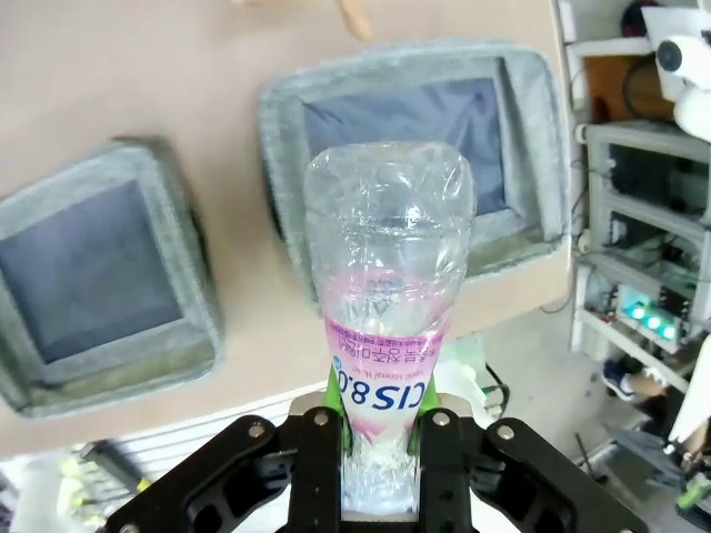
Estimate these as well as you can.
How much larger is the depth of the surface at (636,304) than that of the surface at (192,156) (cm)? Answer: 146.1
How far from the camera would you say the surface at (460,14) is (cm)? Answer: 36.6
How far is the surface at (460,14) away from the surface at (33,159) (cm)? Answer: 47.4
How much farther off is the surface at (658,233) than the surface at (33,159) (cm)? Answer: 118.0
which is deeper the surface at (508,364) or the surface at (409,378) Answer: surface at (508,364)
